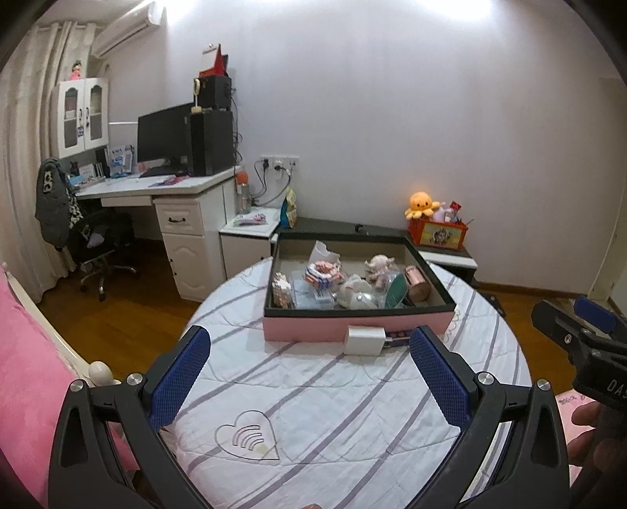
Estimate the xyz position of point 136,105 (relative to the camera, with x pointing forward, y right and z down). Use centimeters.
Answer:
(129.7, -138.7, -123.5)

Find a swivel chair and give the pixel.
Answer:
[98,243]

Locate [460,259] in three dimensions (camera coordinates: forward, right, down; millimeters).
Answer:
(1165, 862, 12)

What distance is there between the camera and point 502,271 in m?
1.46

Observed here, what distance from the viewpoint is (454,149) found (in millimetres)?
1170

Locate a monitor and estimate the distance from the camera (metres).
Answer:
[165,137], 1.250 metres

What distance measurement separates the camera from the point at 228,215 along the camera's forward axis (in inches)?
53.38

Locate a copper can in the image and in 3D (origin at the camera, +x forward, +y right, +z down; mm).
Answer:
(417, 282), at (374, 185, 42)

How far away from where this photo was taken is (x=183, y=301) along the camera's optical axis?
54.00 inches

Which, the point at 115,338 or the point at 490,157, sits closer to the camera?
the point at 115,338

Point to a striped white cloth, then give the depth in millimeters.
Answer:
[321,403], 236 millimeters

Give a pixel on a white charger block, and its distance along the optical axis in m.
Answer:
(365,340), 0.289 m

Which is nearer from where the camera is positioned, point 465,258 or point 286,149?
point 465,258

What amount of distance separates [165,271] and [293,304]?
1.66 m

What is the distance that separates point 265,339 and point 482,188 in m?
1.62

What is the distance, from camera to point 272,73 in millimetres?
1130

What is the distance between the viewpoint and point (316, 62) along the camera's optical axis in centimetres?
106.5

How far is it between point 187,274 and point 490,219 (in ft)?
6.59

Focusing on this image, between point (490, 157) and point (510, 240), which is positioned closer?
point (490, 157)

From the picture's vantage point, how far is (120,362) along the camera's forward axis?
899 millimetres

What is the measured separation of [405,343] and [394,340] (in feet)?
0.08

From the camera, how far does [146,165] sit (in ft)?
4.89

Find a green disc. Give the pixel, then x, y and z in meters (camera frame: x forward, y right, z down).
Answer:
[396, 290], at (0.360, 0.140, 0.051)
